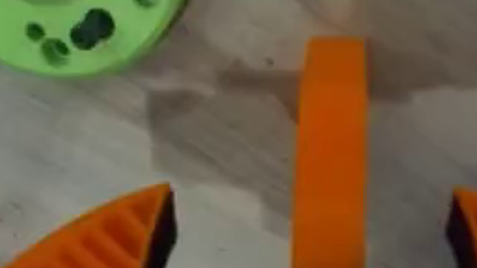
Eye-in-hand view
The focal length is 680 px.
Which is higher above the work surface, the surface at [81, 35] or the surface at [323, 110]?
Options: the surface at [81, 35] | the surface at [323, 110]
the surface at [323, 110]

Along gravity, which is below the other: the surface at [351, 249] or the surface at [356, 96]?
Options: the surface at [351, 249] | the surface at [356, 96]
the surface at [356, 96]

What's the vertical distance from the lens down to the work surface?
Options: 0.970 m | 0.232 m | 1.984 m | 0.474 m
0.232 m

